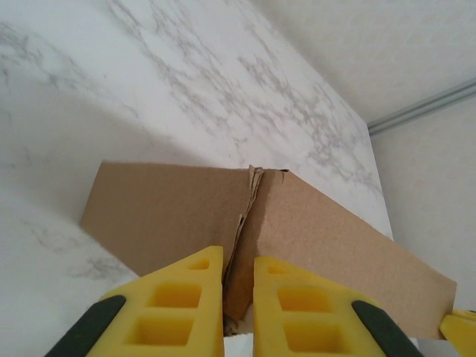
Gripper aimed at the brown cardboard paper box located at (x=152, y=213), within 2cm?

No.

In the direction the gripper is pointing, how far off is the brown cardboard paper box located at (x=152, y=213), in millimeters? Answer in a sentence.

Measured along the approach axis, the fingertips are short of the brown cardboard paper box located at (x=152, y=213) by 44mm.

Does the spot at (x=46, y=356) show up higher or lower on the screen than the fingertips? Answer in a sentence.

The spot at (x=46, y=356) is lower in the shot.

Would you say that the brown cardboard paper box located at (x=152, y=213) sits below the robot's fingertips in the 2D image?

No.

